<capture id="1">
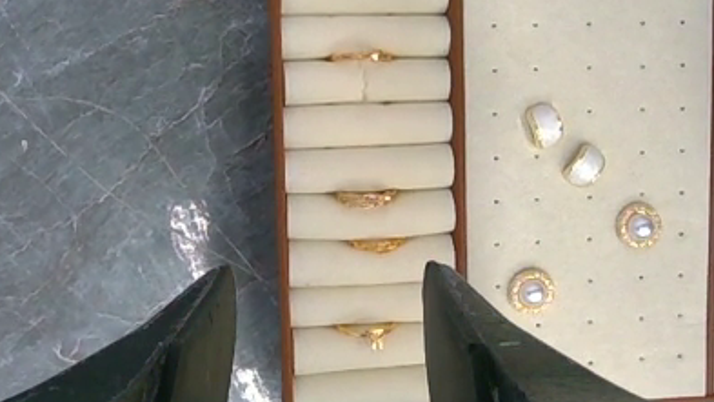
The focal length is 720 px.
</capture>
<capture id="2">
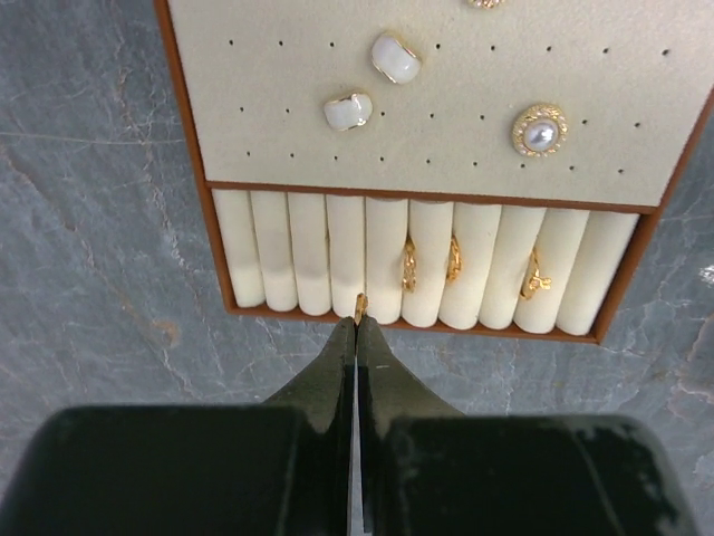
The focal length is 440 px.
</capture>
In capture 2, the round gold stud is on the right.
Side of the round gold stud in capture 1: right.
